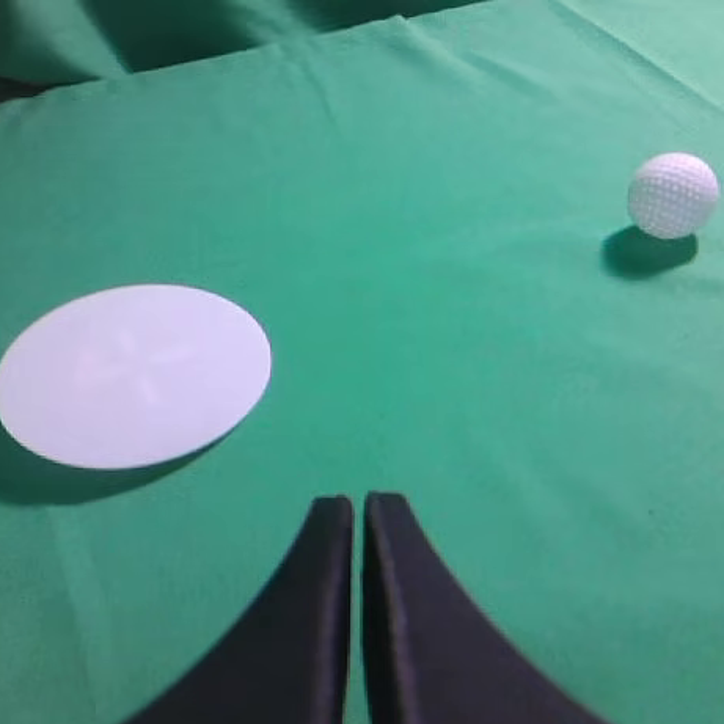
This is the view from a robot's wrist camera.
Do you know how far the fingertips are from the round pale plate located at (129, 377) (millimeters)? 241 millimeters.
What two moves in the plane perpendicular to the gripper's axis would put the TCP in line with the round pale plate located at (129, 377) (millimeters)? Left by 99 millimeters, then down by 60 millimeters.
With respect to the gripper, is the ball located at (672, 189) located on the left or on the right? Right.
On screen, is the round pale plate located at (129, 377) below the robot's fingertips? No.
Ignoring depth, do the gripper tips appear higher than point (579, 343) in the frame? No.
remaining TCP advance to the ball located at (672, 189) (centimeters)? 26.1 centimeters.
